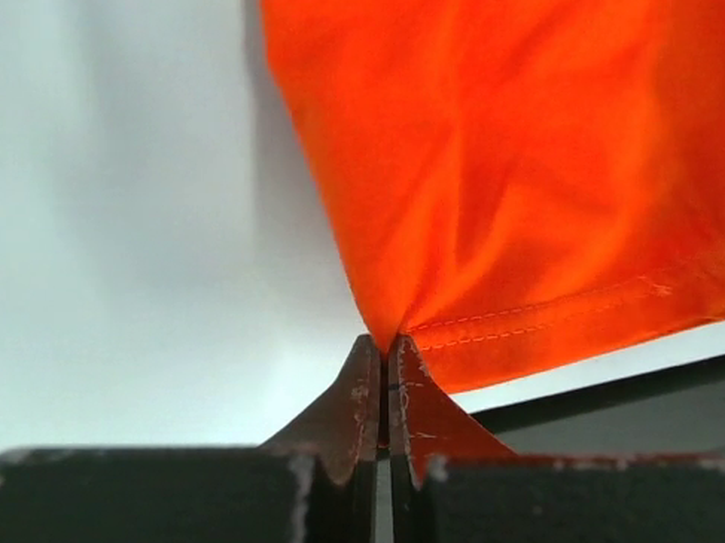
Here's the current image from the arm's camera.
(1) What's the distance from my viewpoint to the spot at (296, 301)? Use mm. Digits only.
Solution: 180
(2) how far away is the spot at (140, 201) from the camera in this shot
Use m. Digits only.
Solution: 0.159
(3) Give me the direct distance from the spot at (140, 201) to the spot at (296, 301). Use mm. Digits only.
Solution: 53
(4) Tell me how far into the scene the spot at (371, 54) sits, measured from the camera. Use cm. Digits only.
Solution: 15.5
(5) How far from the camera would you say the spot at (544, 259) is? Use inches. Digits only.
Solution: 6.9
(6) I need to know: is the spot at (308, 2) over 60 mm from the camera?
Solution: Yes
